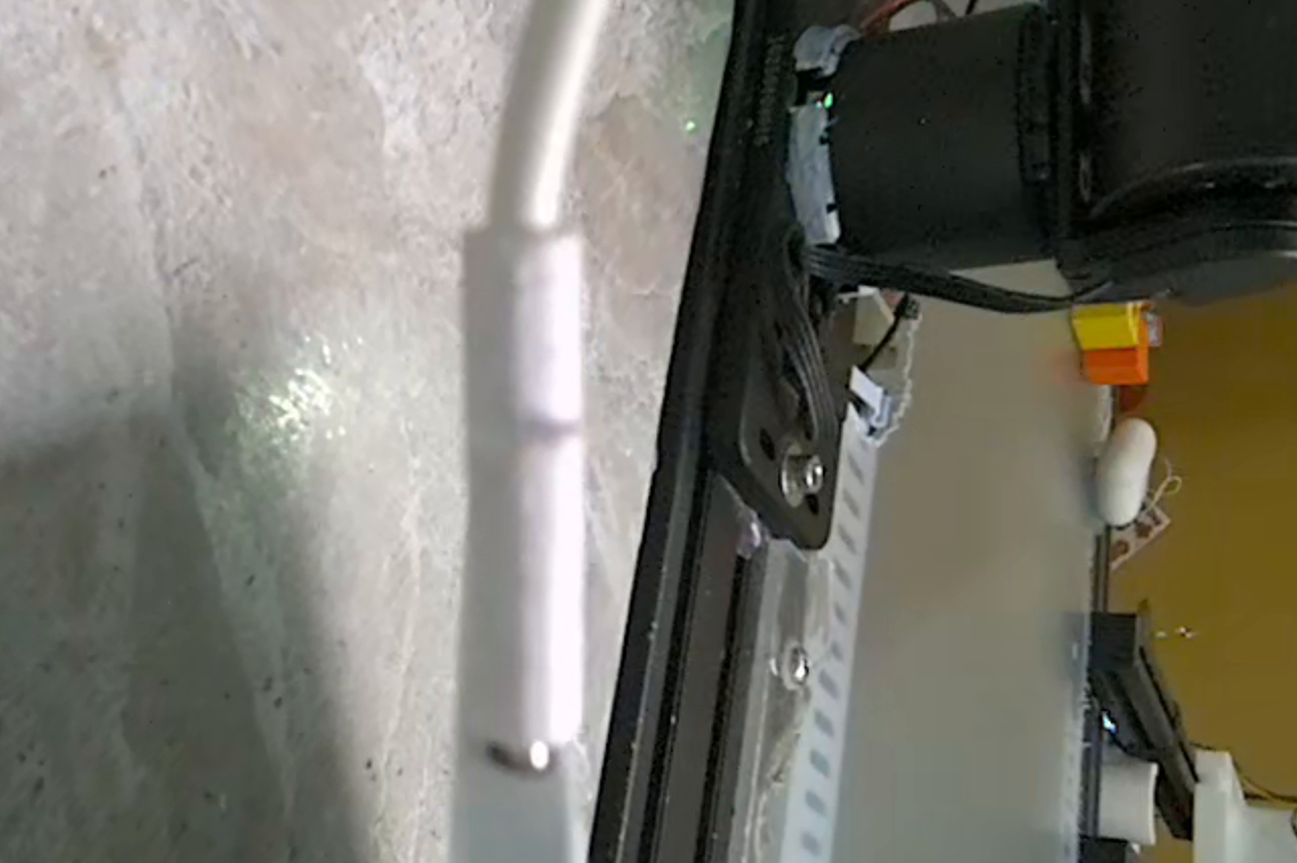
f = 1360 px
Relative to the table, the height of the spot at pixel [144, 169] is 0.0 cm.
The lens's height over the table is 14.1 cm.
